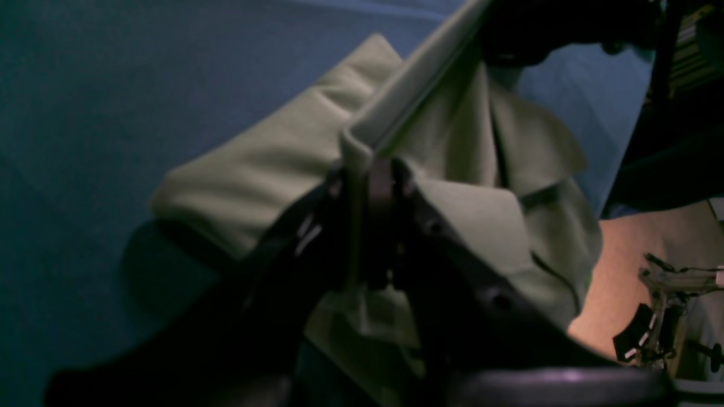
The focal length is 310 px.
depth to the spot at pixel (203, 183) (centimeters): 13.0
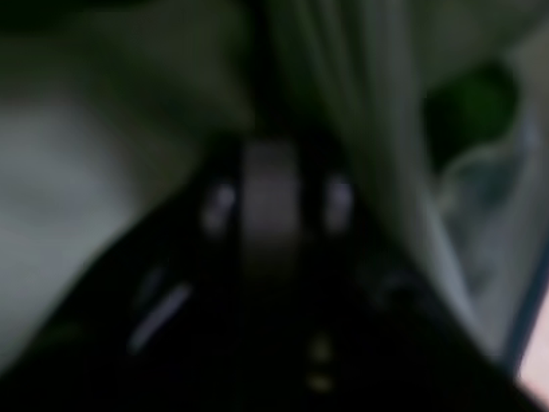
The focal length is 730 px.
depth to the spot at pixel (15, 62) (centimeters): 14.3
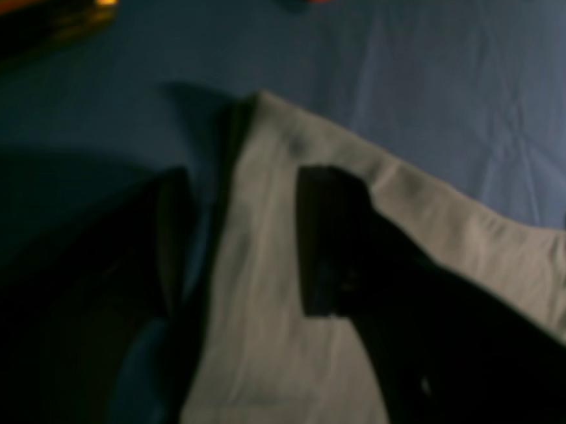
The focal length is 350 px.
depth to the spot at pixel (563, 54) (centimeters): 33.9
